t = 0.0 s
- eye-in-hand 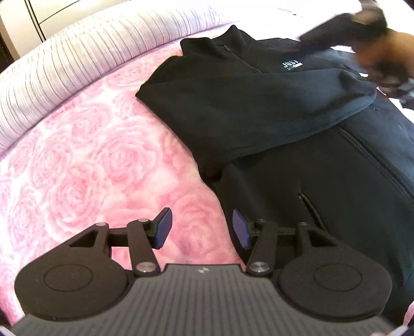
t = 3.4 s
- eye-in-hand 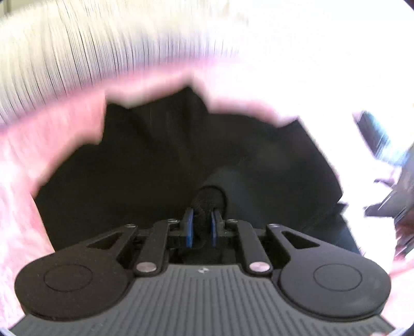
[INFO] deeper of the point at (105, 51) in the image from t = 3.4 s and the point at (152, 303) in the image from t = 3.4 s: The point at (105, 51) in the image from t = 3.4 s.
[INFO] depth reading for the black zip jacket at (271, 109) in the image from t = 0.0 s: 26 cm.
